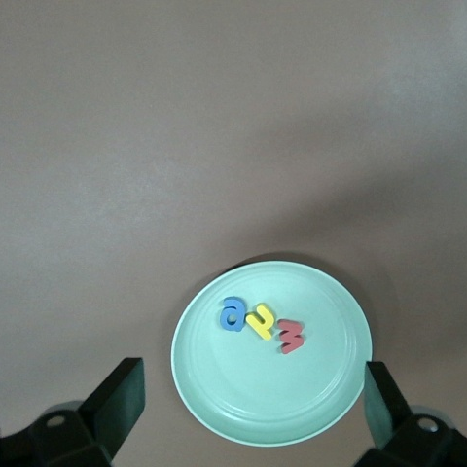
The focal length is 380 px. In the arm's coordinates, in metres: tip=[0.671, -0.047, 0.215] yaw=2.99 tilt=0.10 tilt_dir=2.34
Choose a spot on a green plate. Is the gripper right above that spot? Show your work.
Green plate: at (335, 390)
Going straight down, the gripper lands at: (251, 271)
Offset right in the image ≈ 0.083 m
Offset up in the image ≈ -0.135 m
Image right, in the arm's axes = (cos(yaw), sin(yaw)) = (cos(2.99), sin(2.99)) = (-0.989, 0.151)
Image up, in the arm's axes = (-sin(yaw), cos(yaw)) = (-0.151, -0.989)
Move = offset right × image right + offset up × image up = 0.083 × (-0.989, 0.151) + (-0.135) × (-0.151, -0.989) = (-0.062, 0.146) m
Target = tip + move = (0.671, -0.047) + (-0.062, 0.146) = (0.609, 0.099) m
Distance to move = √((-0.062)² + 0.146²) = 0.159 m
Lined up (within 0.02 m)? 0.159 ≥ 0.02, so no
